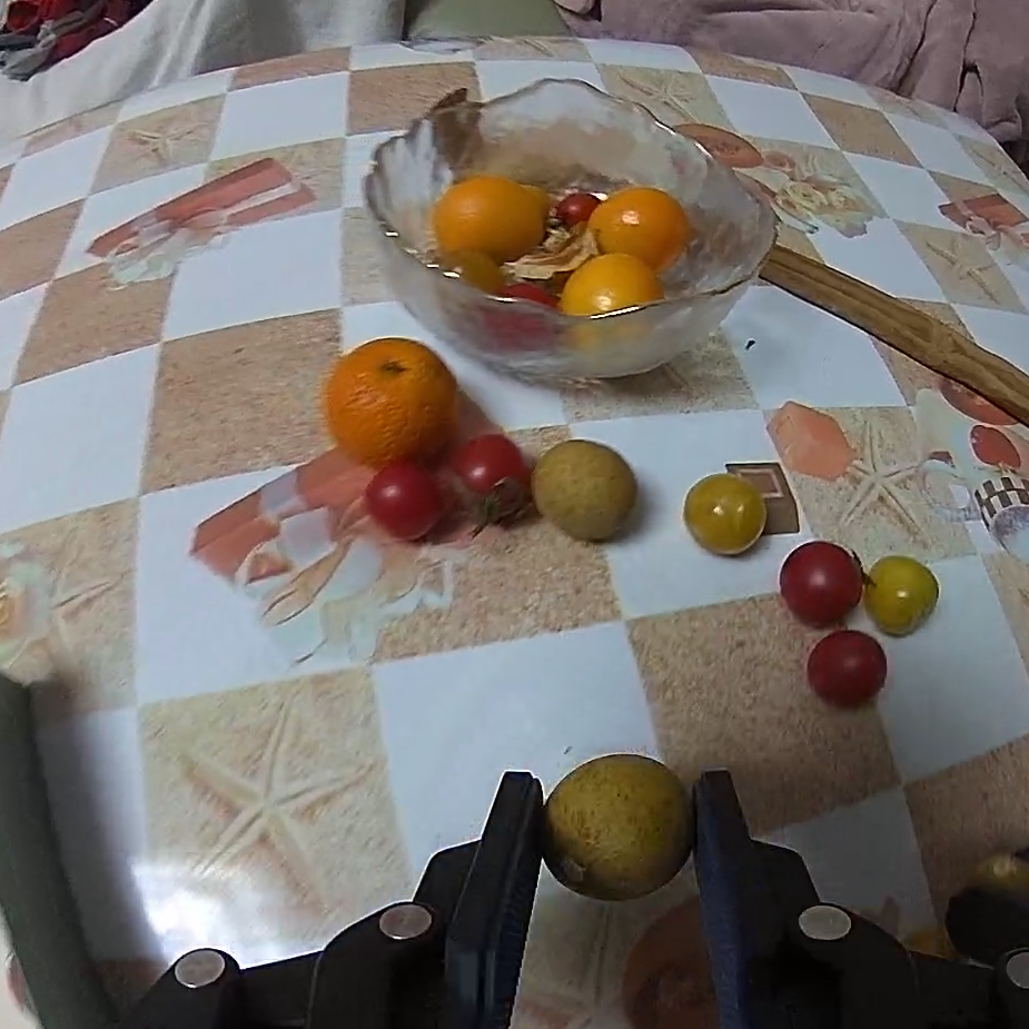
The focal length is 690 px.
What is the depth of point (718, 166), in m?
0.201
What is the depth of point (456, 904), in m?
0.084
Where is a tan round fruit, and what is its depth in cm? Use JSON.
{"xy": [620, 817], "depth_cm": 10.6}
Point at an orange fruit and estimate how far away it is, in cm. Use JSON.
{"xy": [391, 389], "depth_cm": 16.0}
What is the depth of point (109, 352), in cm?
17.8
